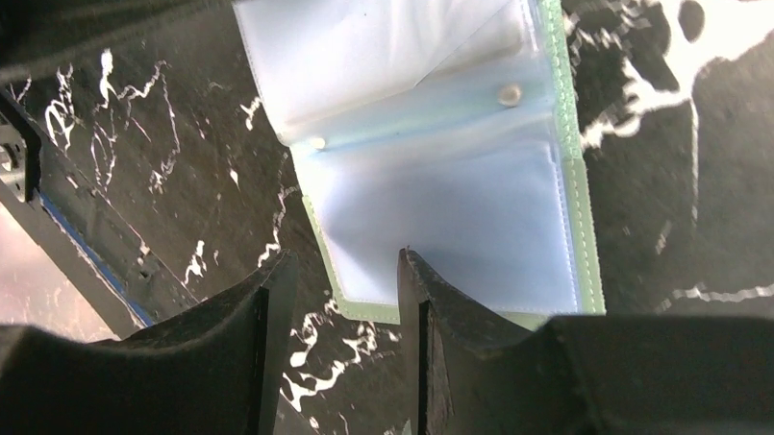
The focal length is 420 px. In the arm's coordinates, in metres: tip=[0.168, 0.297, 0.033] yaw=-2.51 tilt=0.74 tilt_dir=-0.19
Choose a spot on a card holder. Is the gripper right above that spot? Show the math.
Card holder: at (412, 79)
Spot straight below the gripper: (367, 242)
Gap right in the image ≈ 0.018 m
Gap up in the image ≈ 0.061 m
Image right, in the arm's axes = (cos(yaw), sin(yaw)) = (cos(-2.51), sin(-2.51)) = (-0.807, -0.590)
Image up, in the arm's axes = (-sin(yaw), cos(yaw)) = (0.590, -0.807)
Move = gap right × image right + gap up × image up = 0.018 × (-0.807, -0.590) + 0.061 × (0.590, -0.807) = (0.021, -0.060) m
Target = tip + move = (0.168, 0.297) + (0.021, -0.060) = (0.189, 0.237) m
Length of the move = √(0.021² + (-0.060)²) = 0.064 m
Lined up (within 0.02 m)? 0.064 ≥ 0.02, so no
